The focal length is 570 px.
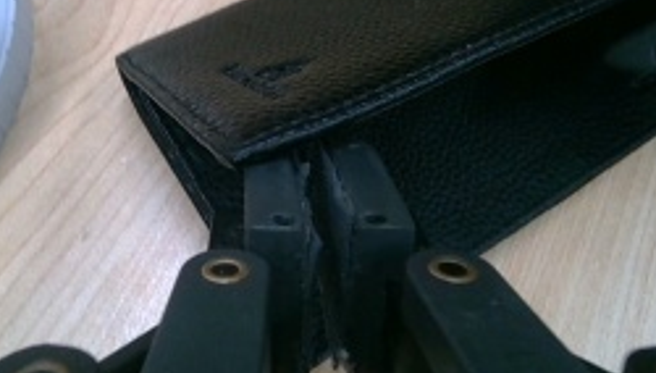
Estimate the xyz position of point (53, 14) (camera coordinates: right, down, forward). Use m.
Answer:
(-0.090, -0.056, 0.173)

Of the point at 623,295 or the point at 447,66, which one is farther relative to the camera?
the point at 623,295

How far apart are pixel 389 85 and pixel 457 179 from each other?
7.7cm

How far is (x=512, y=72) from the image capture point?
18.8 centimetres

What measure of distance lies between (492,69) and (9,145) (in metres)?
0.150

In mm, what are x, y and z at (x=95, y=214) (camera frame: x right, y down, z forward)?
(-65, 8, 152)

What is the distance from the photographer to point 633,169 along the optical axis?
0.600 ft

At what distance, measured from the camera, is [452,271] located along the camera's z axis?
7.5 centimetres

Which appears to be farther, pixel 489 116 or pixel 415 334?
pixel 489 116

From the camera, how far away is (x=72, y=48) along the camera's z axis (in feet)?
0.556

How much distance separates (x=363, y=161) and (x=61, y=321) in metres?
0.096

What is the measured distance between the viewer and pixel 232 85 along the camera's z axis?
11.5cm

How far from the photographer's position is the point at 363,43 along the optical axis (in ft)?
0.386

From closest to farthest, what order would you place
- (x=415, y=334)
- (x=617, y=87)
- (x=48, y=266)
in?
(x=415, y=334) < (x=48, y=266) < (x=617, y=87)

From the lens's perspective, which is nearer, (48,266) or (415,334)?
(415,334)

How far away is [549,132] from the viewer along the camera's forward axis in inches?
7.08

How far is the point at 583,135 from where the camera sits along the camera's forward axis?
0.592 feet

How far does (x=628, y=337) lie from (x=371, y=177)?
11.1 cm

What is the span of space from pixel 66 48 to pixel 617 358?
7.06 inches

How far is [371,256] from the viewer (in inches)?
3.04

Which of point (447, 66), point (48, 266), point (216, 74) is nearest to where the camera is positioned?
point (447, 66)

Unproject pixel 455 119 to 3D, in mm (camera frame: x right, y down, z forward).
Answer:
(38, -21, 179)

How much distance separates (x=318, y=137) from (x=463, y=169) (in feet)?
0.280
